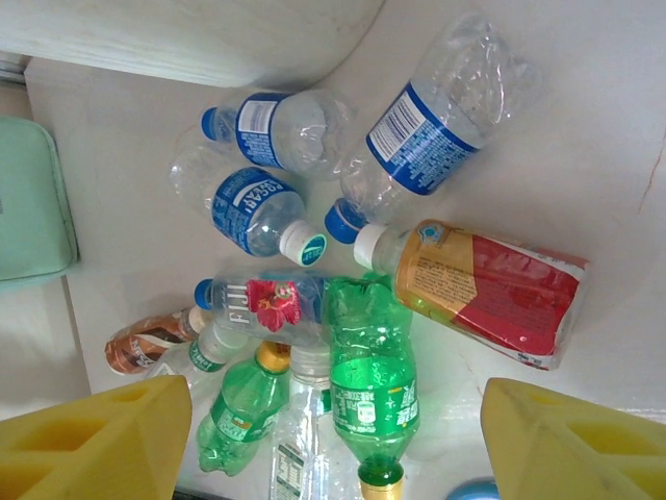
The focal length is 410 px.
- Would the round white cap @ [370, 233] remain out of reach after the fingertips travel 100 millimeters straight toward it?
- Yes.
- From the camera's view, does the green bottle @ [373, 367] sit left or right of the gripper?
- Right.
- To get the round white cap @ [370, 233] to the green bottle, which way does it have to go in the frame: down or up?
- Down.
